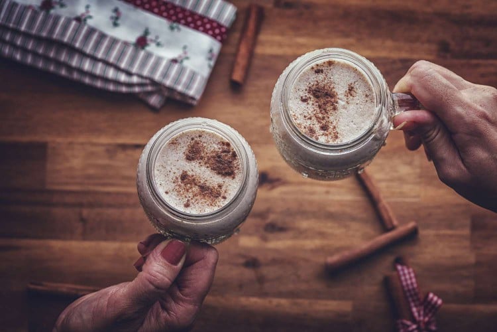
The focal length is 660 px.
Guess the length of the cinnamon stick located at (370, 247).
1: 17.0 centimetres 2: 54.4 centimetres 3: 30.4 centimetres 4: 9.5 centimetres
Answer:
4
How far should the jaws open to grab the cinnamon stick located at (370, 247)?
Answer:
1.2 centimetres
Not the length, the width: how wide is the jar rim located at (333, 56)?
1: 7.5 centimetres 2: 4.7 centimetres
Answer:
1
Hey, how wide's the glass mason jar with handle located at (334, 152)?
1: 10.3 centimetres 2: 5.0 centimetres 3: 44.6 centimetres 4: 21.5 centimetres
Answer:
1
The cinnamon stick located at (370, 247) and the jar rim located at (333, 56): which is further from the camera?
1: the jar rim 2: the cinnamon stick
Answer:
2
